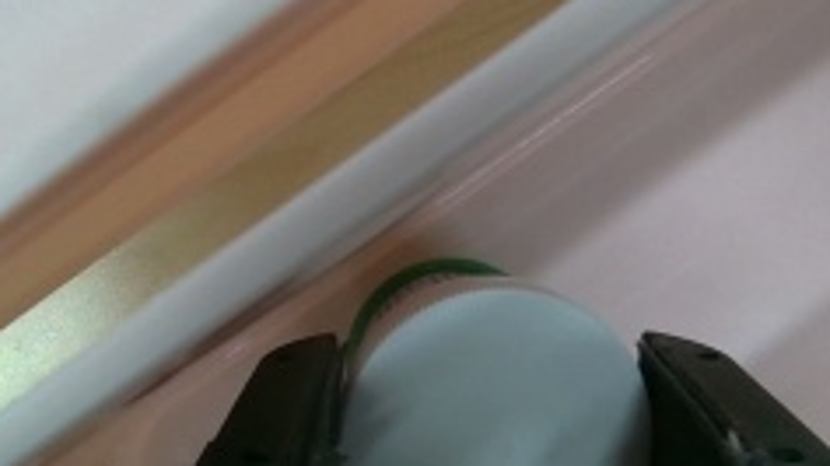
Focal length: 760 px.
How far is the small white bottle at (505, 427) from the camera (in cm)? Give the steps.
Real size ≈ 3.7 cm
Edge pixels: (346, 417), (646, 437)
Size in pixels = √((646 - 346)² + (437 - 417)²) = 301 px
Distance = focal length · real size / size in pixels = 760 · 3.7 / 301 = 9.3 cm
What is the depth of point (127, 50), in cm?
15.2
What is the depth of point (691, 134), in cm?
16.2
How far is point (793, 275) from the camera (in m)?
0.169
